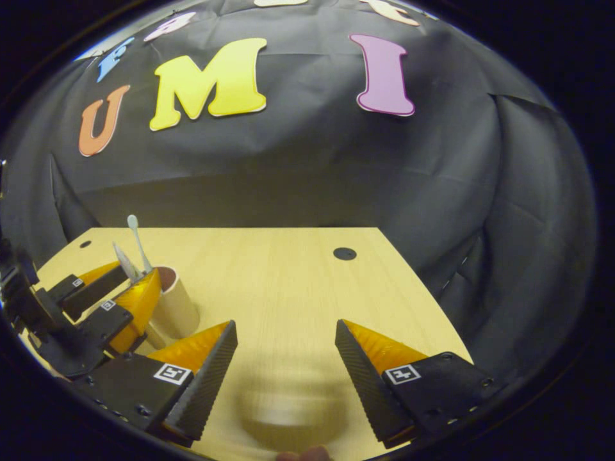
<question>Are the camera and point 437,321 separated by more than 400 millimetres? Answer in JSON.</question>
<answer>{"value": false}</answer>
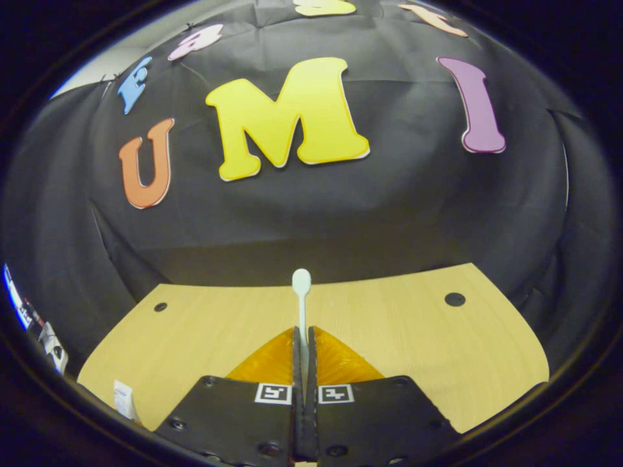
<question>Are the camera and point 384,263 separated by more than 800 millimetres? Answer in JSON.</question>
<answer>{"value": false}</answer>
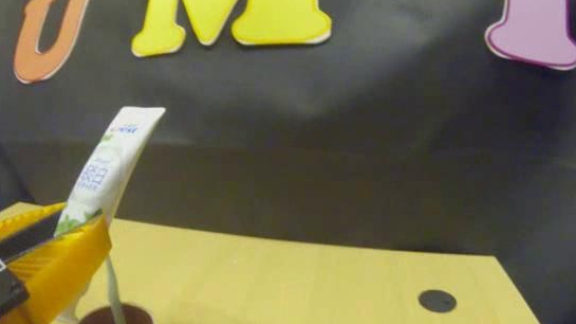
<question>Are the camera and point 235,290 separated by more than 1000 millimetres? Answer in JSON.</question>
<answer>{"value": false}</answer>
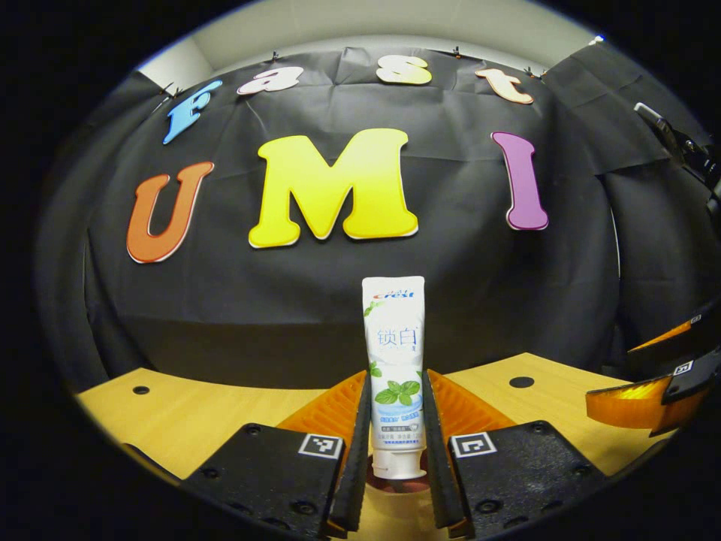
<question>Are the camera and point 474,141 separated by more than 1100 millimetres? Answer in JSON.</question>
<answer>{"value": false}</answer>
